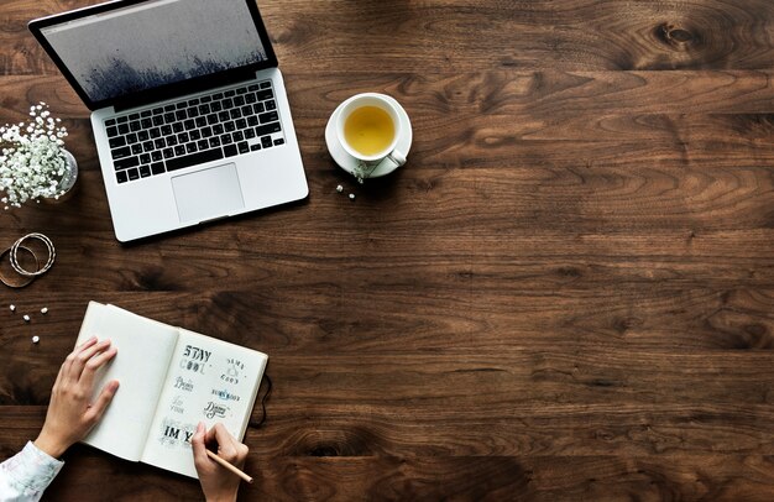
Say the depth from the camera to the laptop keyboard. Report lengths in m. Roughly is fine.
It's 1.6 metres away.
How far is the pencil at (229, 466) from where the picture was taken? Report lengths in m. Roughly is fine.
About 1.5 metres from the camera.
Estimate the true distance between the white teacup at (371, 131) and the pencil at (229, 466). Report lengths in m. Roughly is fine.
I'd say 0.5 metres.
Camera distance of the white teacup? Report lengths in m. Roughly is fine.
Approximately 1.6 metres.
